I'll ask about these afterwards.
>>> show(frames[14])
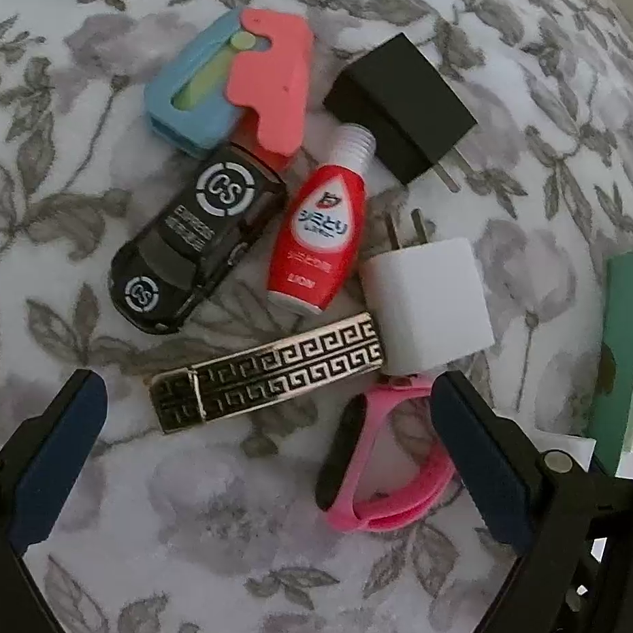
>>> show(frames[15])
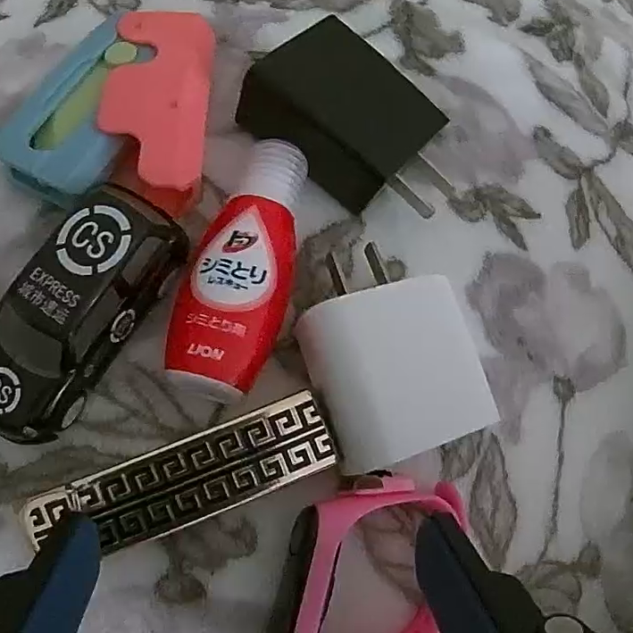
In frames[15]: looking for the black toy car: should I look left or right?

Left.

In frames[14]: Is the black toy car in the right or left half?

Left.

